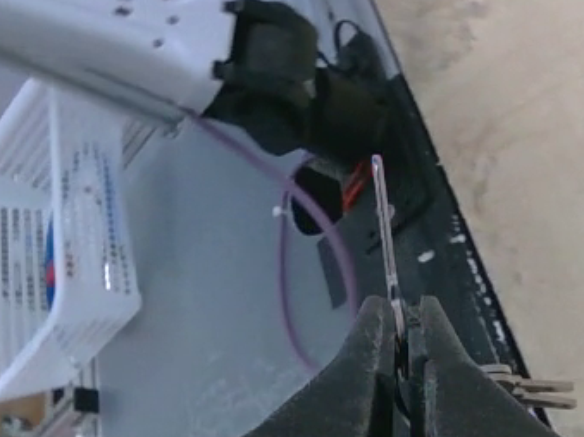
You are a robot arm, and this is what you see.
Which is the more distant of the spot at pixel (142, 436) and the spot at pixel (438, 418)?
the spot at pixel (142, 436)

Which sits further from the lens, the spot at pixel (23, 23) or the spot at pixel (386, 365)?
the spot at pixel (23, 23)

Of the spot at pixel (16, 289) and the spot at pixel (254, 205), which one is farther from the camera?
the spot at pixel (16, 289)

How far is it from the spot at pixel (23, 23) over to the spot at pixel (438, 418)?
~0.438 metres

